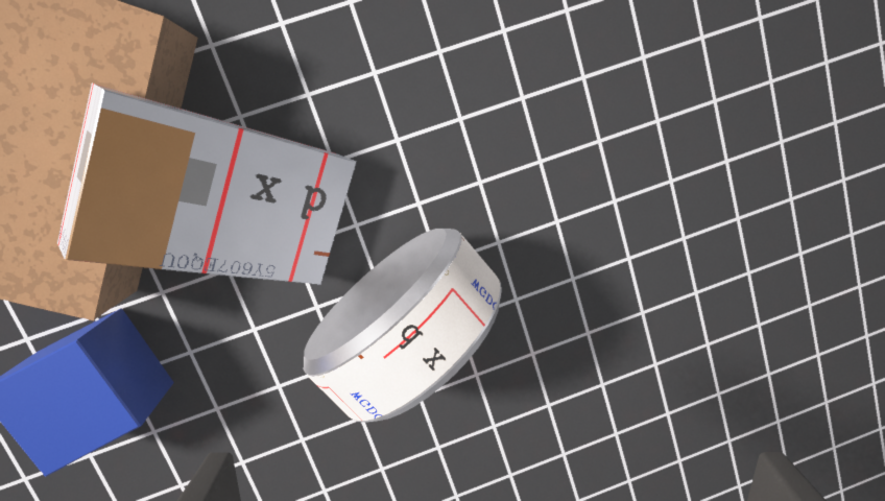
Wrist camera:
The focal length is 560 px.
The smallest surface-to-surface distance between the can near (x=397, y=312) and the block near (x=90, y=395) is 7.0 centimeters.
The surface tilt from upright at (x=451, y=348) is 74°.
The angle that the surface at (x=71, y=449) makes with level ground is 0°.
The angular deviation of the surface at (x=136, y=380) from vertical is 0°.
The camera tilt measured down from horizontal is 76°.
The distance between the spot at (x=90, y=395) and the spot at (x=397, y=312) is 13.3 centimeters.
